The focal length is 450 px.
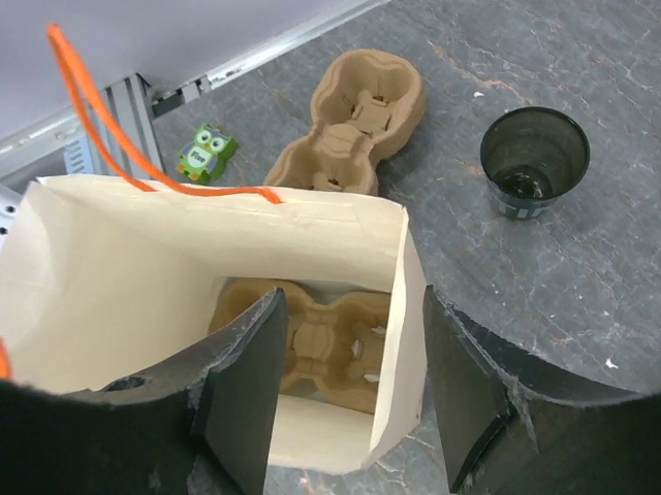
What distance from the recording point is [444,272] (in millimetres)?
451

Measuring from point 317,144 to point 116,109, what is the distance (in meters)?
0.337

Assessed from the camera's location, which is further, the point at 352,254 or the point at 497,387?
the point at 352,254

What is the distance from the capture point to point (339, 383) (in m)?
0.418

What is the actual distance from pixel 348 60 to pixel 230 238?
0.263 meters

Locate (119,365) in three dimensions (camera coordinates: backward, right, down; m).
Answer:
(-0.328, -0.150, 0.085)

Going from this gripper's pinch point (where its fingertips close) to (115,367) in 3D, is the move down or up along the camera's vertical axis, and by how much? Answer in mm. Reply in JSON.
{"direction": "down", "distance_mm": 68}

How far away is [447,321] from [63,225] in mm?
247

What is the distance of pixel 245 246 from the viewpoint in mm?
329

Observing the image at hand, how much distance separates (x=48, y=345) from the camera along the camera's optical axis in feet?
0.890

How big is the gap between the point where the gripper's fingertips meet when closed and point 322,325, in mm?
278

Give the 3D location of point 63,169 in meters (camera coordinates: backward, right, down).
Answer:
(-0.623, -0.359, -0.105)

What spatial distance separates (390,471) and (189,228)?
0.289 m

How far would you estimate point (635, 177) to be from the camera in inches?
16.89

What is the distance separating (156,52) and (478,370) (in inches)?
26.27

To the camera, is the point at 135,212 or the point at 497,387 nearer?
the point at 497,387

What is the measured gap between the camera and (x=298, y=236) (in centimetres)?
27.9

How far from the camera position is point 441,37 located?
535mm

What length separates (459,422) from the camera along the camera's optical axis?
0.303 ft

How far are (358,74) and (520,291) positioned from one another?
284mm

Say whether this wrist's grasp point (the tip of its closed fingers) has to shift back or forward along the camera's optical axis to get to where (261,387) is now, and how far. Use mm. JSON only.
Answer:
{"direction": "back", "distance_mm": 42}

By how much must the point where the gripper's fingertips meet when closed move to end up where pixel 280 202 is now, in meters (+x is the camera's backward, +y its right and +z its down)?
(-0.071, -0.032, -0.039)

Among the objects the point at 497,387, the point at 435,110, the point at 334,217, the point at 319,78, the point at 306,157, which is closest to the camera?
the point at 497,387

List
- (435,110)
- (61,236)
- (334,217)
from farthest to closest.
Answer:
(435,110), (61,236), (334,217)

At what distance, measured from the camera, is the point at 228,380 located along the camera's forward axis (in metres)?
0.082

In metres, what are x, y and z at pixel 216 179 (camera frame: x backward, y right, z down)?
(-0.556, -0.138, -0.083)

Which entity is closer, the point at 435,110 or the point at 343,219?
the point at 343,219
